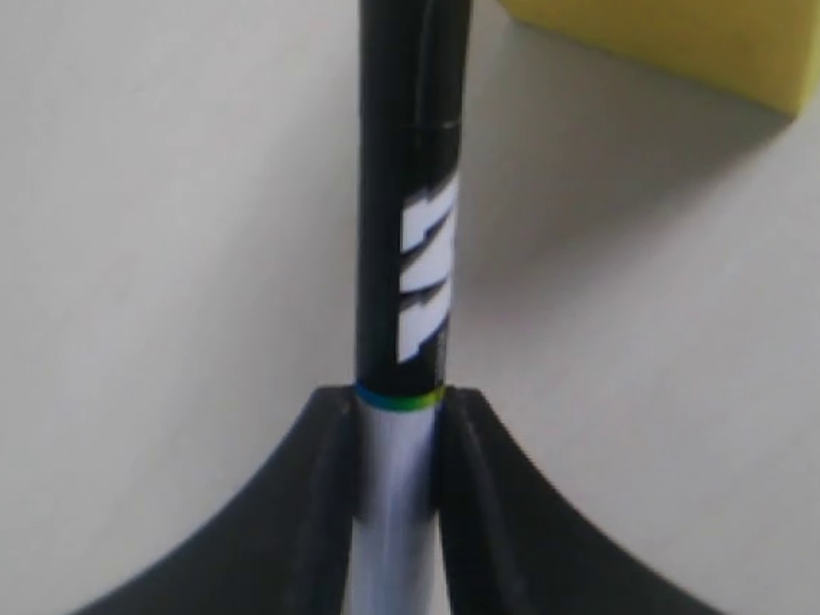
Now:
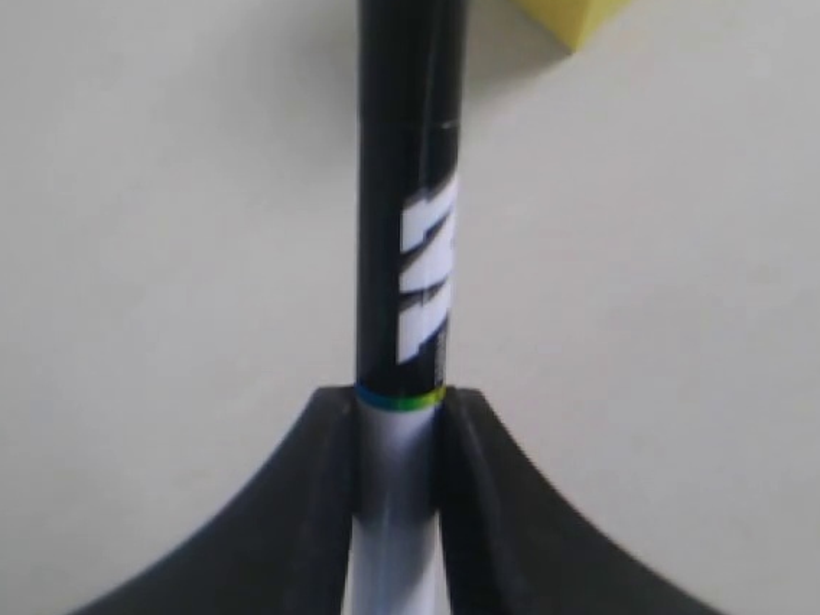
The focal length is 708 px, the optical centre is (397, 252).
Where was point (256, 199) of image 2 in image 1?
hidden
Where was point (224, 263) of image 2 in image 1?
hidden
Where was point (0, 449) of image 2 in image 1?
out of view
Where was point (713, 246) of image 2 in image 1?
out of view
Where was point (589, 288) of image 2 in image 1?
out of view
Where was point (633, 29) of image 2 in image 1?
out of view
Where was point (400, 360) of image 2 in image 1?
moved
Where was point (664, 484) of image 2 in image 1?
out of view
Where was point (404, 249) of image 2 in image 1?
moved
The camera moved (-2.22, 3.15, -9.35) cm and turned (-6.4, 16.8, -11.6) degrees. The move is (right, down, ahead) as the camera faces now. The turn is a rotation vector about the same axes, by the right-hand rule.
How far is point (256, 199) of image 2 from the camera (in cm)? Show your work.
Match in image 1: hidden, so can't triangulate
Depth ≈ 24.4 cm
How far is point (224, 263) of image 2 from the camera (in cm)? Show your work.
Match in image 1: hidden, so can't triangulate
Depth ≈ 24.4 cm
